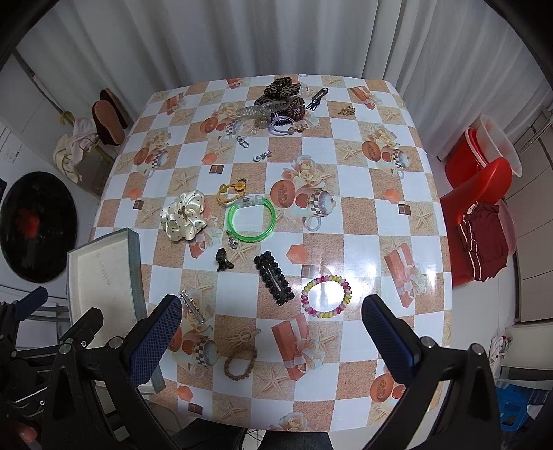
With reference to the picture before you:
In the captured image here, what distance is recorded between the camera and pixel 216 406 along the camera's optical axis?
25.2 centimetres

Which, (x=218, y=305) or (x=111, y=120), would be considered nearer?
(x=218, y=305)

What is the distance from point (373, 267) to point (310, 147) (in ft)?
0.80

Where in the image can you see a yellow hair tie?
(233, 192)

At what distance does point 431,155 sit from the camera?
35.03 inches

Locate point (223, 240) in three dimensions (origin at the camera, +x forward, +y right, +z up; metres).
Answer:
(0.335, -0.076, -0.006)

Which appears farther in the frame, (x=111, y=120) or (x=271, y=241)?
(x=111, y=120)

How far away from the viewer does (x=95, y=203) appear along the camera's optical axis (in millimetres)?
890

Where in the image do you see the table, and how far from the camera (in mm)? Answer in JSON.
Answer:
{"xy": [362, 222], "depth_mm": 325}

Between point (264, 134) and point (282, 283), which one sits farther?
point (264, 134)

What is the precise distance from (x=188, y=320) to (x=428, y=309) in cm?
39.3

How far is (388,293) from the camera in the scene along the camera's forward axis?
0.943ft

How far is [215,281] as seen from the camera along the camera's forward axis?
316 mm

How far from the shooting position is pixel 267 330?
0.949 ft

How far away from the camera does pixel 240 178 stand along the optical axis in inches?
14.41

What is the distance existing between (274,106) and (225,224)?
0.27 meters

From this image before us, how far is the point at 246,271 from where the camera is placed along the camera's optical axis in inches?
12.48

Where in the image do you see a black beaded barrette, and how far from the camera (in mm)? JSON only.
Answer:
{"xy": [274, 277], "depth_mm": 304}

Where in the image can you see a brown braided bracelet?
(240, 363)

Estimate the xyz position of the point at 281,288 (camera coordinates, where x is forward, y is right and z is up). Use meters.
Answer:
(0.301, 0.015, -0.075)

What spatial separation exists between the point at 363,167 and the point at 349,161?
0.088ft
